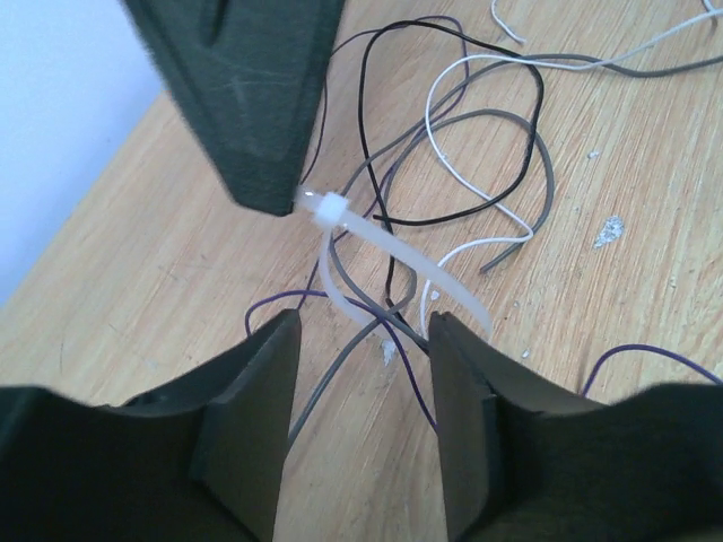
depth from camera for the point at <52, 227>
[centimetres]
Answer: 52.7 cm
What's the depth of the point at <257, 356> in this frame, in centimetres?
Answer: 10.0 cm
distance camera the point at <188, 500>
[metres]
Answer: 0.063 m
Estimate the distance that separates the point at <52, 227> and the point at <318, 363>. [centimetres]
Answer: 46.2 cm
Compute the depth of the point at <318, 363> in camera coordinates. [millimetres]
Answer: 242 mm
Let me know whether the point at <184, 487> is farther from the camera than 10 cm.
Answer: nope
